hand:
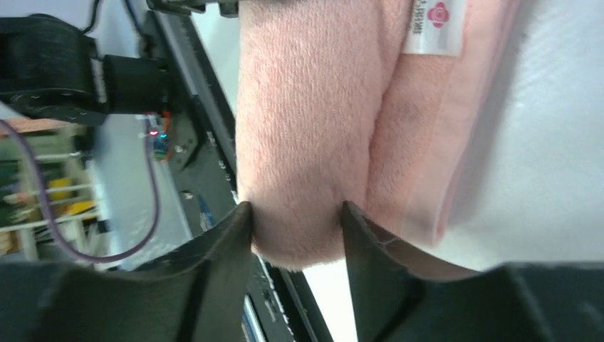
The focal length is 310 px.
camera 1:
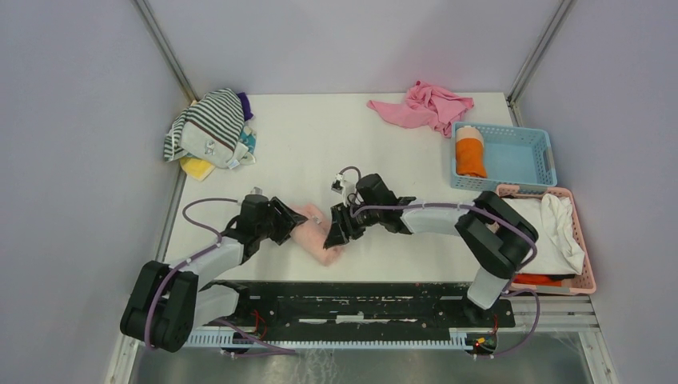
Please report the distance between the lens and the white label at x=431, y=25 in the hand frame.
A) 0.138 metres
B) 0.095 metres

A

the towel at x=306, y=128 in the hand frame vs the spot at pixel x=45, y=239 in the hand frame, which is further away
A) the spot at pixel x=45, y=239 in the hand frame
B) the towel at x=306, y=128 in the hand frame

A

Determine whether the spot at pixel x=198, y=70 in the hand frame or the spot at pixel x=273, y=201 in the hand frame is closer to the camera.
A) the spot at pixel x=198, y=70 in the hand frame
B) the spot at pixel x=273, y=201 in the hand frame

B

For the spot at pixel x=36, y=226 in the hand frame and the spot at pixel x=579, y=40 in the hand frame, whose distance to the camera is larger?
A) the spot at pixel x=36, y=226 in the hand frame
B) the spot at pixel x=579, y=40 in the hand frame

A

